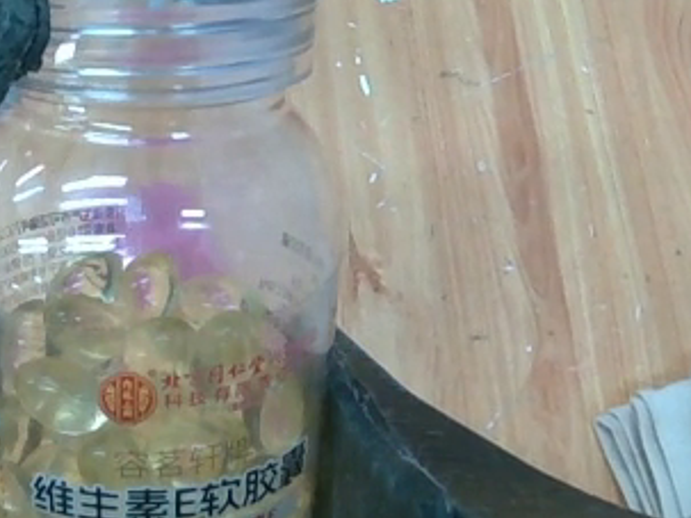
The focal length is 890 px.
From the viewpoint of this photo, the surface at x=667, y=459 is 29.8 centimeters away.
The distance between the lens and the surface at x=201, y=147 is 9.8 centimeters.
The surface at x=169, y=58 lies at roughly 9.2 centimeters from the camera.
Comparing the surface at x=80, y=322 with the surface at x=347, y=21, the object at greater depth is the surface at x=347, y=21.
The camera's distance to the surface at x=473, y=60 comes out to 35.6 centimeters.
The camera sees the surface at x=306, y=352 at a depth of 11.3 centimeters.
